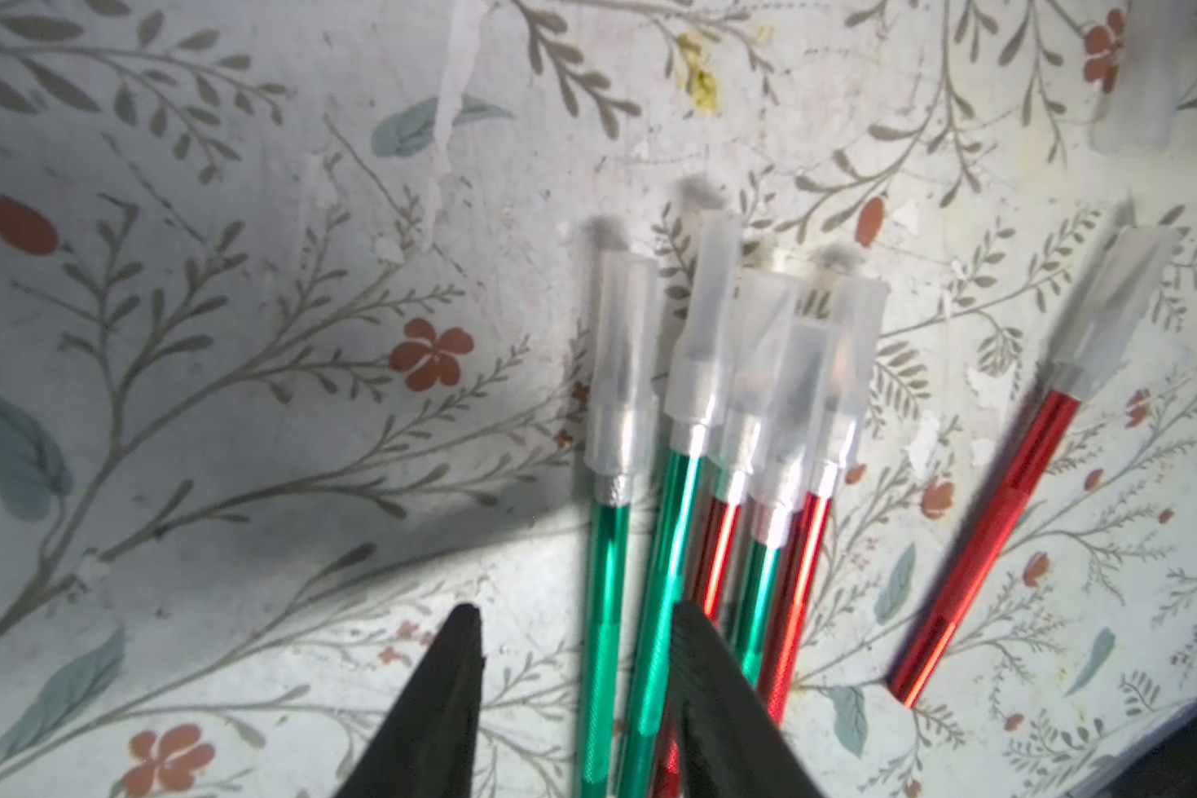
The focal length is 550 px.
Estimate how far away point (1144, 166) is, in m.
0.15
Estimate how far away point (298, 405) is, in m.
0.10
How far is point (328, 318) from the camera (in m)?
0.10
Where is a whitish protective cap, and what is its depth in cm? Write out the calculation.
Position in the image: (1096, 331)
Edges: (1064, 393), (1151, 227)
Span in the image = sqrt((1151 - 1064)^2 + (393 - 227)^2) = 187 px
Real span ≈ 5.1 cm
Distance from the camera = focal length * real span / span in the image = 550 * 5.1 / 187 = 15.0 cm
